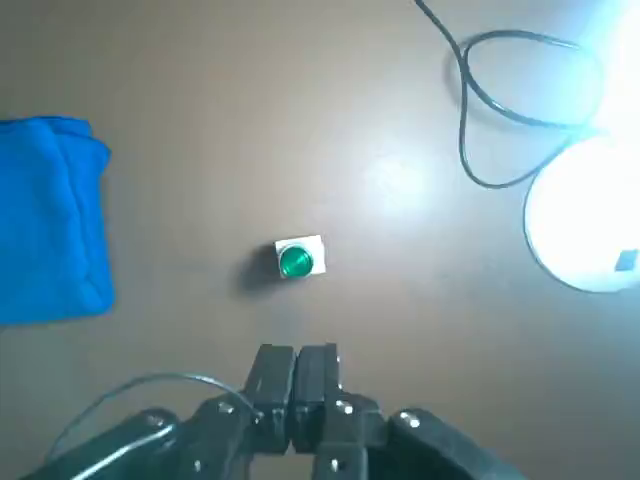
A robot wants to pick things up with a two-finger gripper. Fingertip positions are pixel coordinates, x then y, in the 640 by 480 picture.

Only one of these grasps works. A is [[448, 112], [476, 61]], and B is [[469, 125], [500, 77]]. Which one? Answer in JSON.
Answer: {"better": "B", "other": "slips"}

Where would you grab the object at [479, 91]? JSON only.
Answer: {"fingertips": [[484, 122], [503, 95]]}

